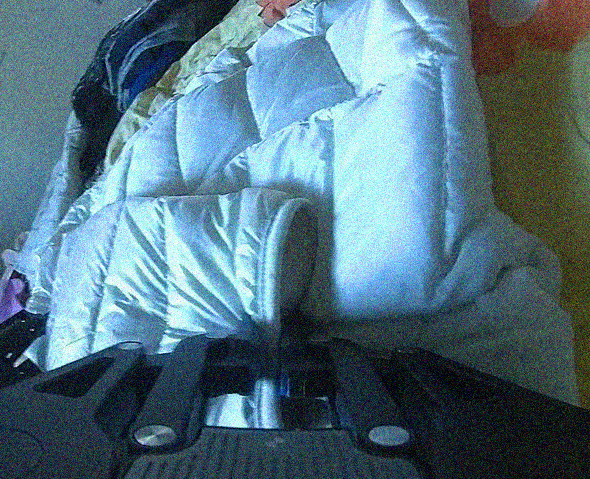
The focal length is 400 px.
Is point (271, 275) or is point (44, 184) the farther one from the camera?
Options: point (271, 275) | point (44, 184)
point (44, 184)
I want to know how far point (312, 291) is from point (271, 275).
1.6 cm.
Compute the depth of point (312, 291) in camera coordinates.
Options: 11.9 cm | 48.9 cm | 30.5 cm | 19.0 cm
11.9 cm
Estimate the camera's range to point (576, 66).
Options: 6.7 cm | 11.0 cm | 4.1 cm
11.0 cm
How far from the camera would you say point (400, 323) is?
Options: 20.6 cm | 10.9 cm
10.9 cm
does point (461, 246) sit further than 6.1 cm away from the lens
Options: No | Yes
Yes
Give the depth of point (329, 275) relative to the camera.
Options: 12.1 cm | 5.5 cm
12.1 cm
